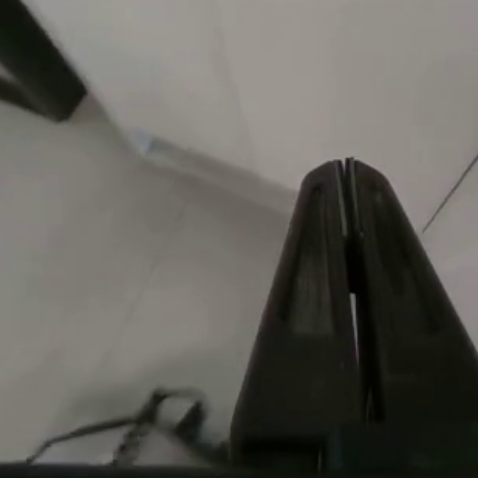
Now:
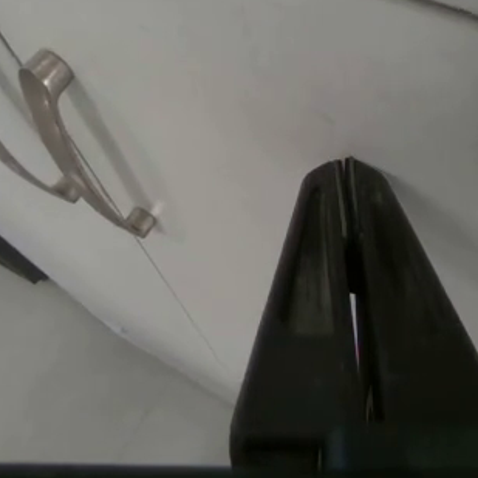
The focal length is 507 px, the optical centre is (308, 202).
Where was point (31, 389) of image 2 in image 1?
[74, 211]
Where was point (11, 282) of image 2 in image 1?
[38, 126]
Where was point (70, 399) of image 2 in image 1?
[110, 216]
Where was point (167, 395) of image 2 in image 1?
[194, 204]
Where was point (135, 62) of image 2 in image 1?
out of view
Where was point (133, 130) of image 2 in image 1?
out of view
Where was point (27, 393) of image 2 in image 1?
[71, 215]
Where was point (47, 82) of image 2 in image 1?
out of view
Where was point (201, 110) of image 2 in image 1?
out of view
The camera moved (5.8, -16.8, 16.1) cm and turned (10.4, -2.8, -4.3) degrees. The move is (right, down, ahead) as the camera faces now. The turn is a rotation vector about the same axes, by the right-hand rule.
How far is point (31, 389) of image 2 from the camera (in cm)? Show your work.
In image 1: (74, 211)
Lens distortion: small
Without the rotation = (74, 211) rotated by (-10.4, 2.8, 4.3) degrees = (96, 286)
Shift in y = 286 - 389 = -103 px
Pixels from centre = 286 - 202 = 84 px
Depth = (focal length * move down - pixels from centre * move ahead) / shift = (507 * (-16.8) - 84 * 16.1) / (-103) = (-8517.6 - 1352.4) / (-103) = -9870 / (-103) = 95.8 cm
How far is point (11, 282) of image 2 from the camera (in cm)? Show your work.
In image 1: (38, 126)
Lens distortion: small
Without the rotation = (38, 126) rotated by (-10.4, 2.8, 4.3) degrees = (75, 201)
Shift in y = 201 - 282 = -81 px
Pixels from centre = 201 - 202 = -1 px
Depth = (focal length * move down - pixels from centre * move ahead) / shift = (507 * (-16.8) - (-1) * 16.1) / (-81) = (-8517.6 - (-16.1)) / (-81) = -8501.5 / (-81) = 105.0 cm
